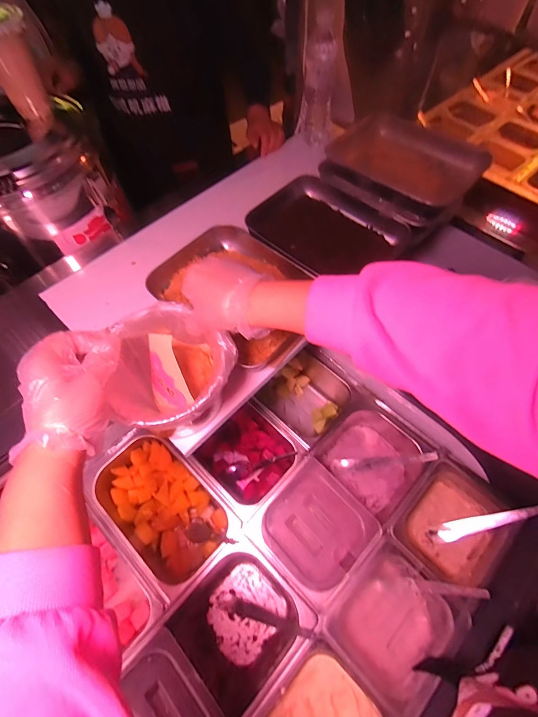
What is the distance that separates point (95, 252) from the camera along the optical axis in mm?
716

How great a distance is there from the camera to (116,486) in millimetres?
653

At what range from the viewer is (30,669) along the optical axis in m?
0.195

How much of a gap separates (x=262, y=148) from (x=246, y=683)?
99.9 cm

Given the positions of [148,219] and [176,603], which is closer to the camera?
[176,603]

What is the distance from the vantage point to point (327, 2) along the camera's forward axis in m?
0.640

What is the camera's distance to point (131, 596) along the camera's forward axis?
62.6cm

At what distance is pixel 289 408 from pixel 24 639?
600 millimetres

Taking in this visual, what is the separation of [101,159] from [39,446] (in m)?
0.658

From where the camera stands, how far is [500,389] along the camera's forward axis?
0.244 metres

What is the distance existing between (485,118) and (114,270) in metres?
1.283

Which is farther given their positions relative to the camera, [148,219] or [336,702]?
[148,219]

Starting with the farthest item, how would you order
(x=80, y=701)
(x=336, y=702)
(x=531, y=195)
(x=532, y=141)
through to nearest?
1. (x=532, y=141)
2. (x=531, y=195)
3. (x=336, y=702)
4. (x=80, y=701)

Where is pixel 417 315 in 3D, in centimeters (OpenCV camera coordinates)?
(11.3, -3.3, 26.4)

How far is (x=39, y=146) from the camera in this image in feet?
2.182

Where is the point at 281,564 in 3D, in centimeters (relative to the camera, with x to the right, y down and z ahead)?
(2.0, 32.7, 55.1)

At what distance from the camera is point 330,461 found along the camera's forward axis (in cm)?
70.7

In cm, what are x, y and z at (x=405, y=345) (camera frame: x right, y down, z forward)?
(10.7, -1.0, 27.4)

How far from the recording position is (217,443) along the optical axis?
724 millimetres

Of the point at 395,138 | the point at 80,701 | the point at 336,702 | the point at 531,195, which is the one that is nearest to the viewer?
the point at 80,701

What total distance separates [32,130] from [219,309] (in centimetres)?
59.5

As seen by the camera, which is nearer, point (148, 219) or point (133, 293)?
point (133, 293)

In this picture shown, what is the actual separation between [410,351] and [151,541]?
0.579 metres
